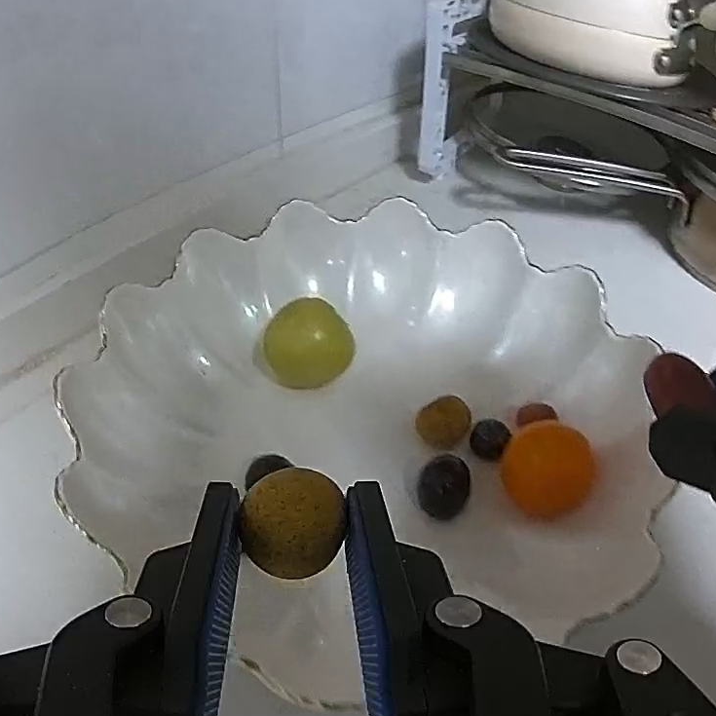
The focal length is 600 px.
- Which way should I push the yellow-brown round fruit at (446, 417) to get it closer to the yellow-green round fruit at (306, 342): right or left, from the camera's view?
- Left
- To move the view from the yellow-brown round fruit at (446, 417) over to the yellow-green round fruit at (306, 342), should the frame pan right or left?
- Left
